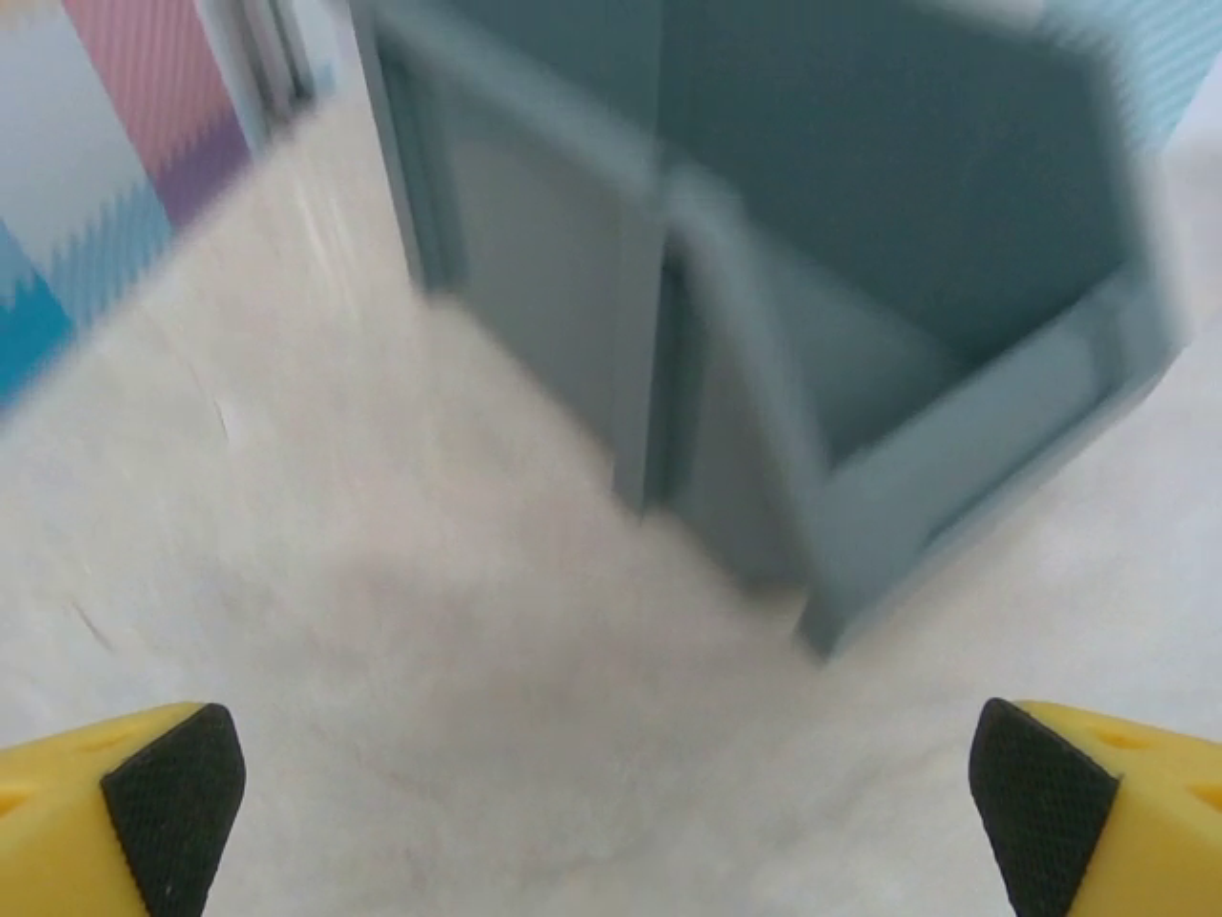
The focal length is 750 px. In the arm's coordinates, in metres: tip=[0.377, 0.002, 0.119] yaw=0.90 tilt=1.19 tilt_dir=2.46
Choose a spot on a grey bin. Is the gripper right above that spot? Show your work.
Grey bin: pixel (812, 247)
Where the gripper would land: (595, 915)
Gap right in the picture ≈ 0.091 m
Gap up in the picture ≈ 0.236 m
Picture right, in the arm's axes = (cos(yaw), sin(yaw)) = (cos(0.90), sin(0.90)) = (0.622, 0.783)
Picture up, in the arm's axes = (-sin(yaw), cos(yaw)) = (-0.783, 0.622)
Move = gap right × picture right + gap up × picture up = 0.091 × (0.622, 0.783) + 0.236 × (-0.783, 0.622) = (-0.128, 0.218) m
Target = tip + move = (0.377, 0.002) + (-0.128, 0.218) = (0.249, 0.220) m
Distance to move = √((-0.128)² + 0.218²) = 0.253 m
Lined up (within 0.02 m)? 0.253 ≥ 0.02, so no
